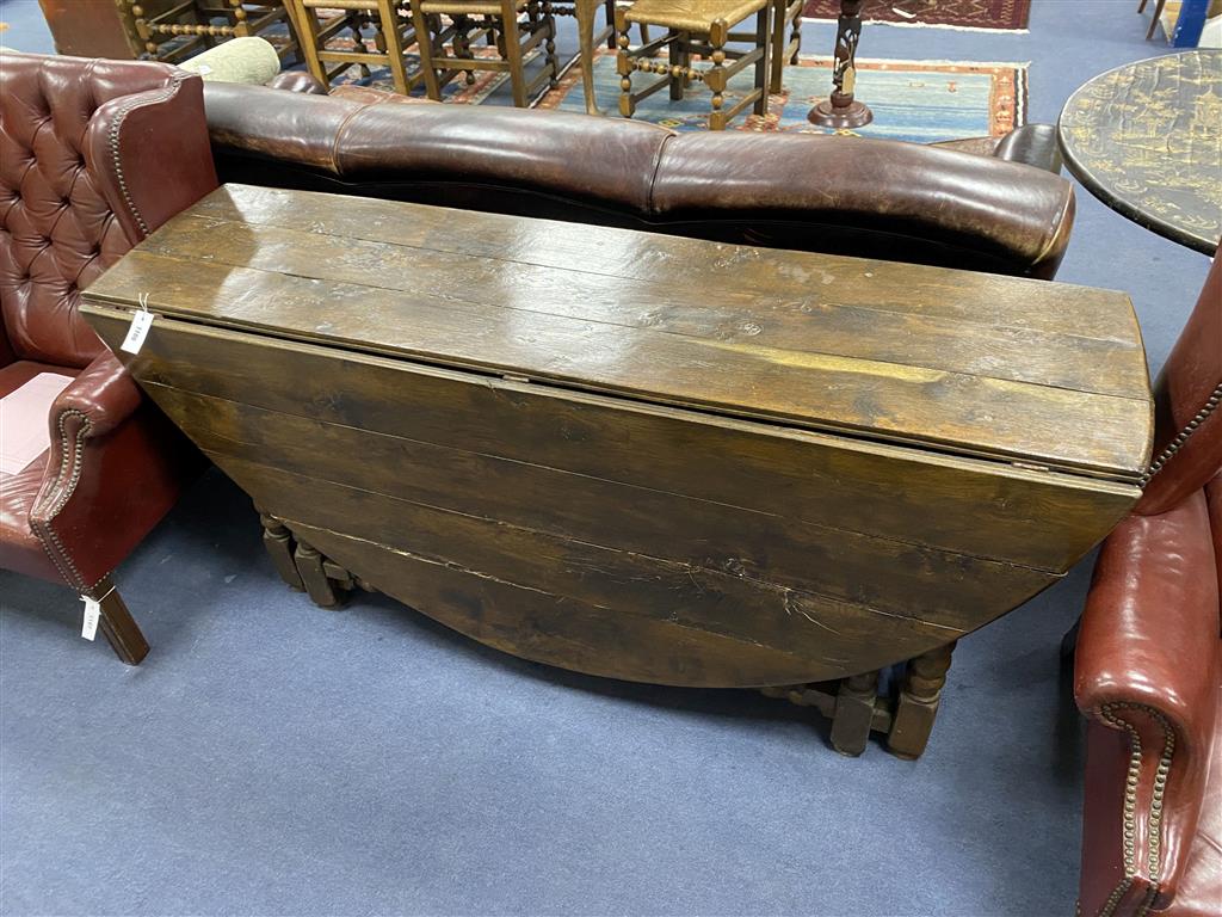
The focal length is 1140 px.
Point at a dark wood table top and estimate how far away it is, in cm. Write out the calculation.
Pixel: (668, 324)
Opposite edges: (134, 251), (1146, 391)
Size in pixels = sqrt((1146 - 134)^2 + (391 - 251)^2) = 1022 px
True size: about 159.0 cm
Distance from the camera = focal length * true size / size in pixels = 1140 * 159.0 / 1022 = 177.4 cm
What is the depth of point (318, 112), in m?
2.164
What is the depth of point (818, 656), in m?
1.868
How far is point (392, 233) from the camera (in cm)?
201.4
